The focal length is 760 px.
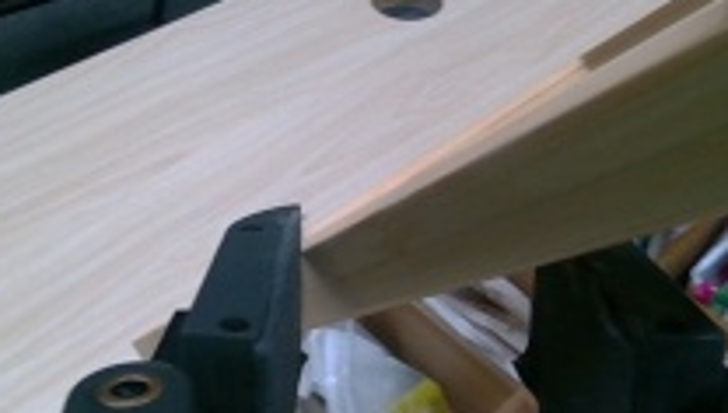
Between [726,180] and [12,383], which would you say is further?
[12,383]

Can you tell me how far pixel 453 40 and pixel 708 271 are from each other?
0.28 meters

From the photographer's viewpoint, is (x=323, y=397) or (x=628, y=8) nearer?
(x=323, y=397)

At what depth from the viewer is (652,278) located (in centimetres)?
8.5

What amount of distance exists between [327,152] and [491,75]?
4.86 inches

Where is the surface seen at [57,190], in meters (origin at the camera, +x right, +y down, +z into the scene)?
(-0.158, -0.008, 0.391)

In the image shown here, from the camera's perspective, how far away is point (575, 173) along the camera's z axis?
67 millimetres

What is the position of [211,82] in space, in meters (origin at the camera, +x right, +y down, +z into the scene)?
(-0.092, -0.075, 0.461)

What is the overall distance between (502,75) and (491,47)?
0.03 meters

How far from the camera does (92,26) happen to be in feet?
5.30

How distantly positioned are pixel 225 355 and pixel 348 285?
3.4cm

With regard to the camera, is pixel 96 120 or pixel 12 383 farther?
pixel 96 120

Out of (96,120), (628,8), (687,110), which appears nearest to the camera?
(687,110)

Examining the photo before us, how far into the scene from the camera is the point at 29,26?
1.61 meters

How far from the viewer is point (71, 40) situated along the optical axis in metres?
1.58

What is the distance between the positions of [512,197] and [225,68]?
418 millimetres

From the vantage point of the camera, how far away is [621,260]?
0.09 m

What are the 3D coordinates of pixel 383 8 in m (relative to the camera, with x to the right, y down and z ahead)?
(0.013, -0.135, 0.527)

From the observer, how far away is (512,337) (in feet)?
0.85

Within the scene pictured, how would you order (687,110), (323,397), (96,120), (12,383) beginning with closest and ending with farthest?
(687,110)
(323,397)
(12,383)
(96,120)

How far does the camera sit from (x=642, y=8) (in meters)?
0.53

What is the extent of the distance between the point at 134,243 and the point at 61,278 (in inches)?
1.47

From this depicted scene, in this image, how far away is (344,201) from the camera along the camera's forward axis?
0.39m
